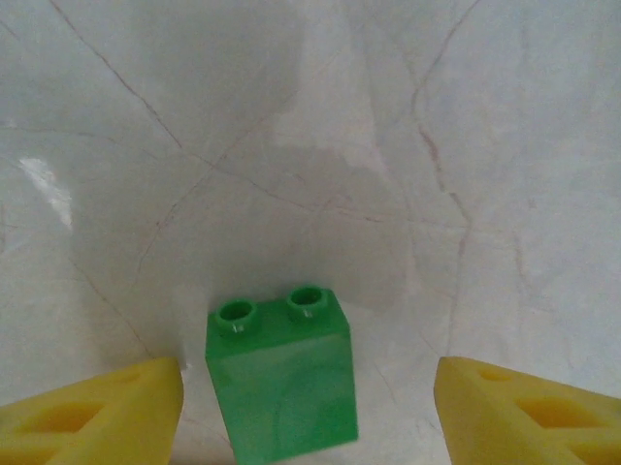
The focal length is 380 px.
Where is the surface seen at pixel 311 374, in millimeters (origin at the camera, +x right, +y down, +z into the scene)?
(2, 32, 85)

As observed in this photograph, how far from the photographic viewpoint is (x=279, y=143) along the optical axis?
79 mm

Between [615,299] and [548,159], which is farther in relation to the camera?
[615,299]

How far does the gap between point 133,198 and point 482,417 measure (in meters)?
0.08

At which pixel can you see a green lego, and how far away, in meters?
(279,383), 0.084 meters

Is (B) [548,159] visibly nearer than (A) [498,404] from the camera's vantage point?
No

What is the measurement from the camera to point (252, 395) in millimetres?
84

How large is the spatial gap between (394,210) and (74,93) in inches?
2.75

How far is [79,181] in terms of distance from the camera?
2.93 inches

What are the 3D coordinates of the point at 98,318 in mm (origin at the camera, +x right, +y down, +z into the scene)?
(-48, 19, 87)

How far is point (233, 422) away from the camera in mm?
87

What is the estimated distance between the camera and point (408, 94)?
0.08m

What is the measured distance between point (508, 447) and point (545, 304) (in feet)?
0.21

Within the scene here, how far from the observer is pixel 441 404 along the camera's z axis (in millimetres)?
89

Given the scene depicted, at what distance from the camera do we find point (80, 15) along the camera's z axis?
6.4 centimetres

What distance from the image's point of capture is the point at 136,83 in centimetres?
7.0

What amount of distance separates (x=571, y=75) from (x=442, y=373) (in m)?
0.07

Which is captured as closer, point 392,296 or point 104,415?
point 104,415
